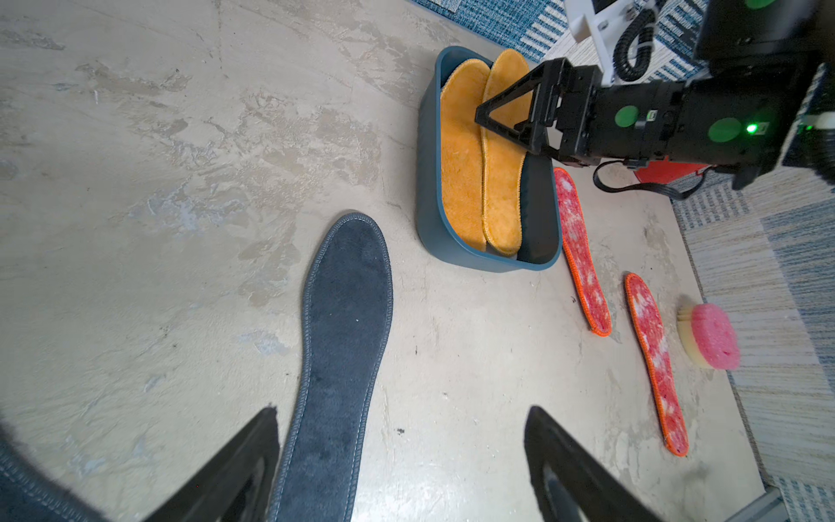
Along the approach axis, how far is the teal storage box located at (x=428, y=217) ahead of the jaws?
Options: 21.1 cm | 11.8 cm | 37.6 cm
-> 21.1 cm
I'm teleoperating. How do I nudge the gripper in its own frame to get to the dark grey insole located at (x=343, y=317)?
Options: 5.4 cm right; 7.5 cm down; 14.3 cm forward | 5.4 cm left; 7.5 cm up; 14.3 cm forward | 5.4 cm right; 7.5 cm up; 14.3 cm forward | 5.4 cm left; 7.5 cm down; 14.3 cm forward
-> 5.4 cm left; 7.5 cm down; 14.3 cm forward
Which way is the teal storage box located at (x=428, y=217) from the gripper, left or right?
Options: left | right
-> right
